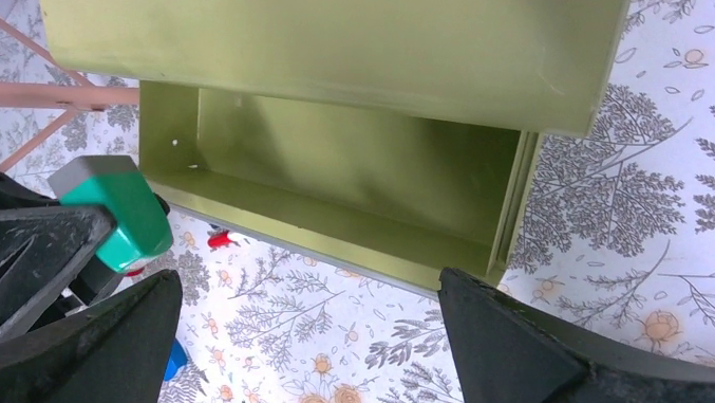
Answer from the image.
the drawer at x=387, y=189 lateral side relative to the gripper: right
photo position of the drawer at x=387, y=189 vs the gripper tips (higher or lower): higher
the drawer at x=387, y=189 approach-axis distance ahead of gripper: 11 cm
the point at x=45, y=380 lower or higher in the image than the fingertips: lower
